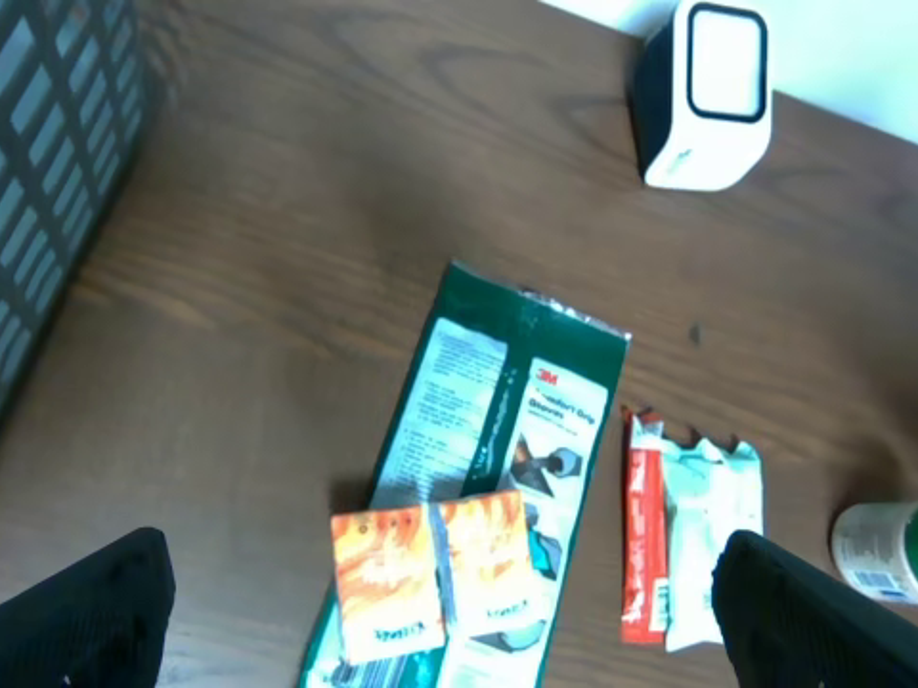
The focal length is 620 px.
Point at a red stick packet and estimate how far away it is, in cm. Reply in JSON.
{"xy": [645, 614], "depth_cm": 39.5}
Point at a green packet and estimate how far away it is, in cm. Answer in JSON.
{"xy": [507, 390], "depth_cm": 41.2}
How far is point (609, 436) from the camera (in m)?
0.429
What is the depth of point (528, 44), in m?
0.514
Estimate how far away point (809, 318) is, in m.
0.509
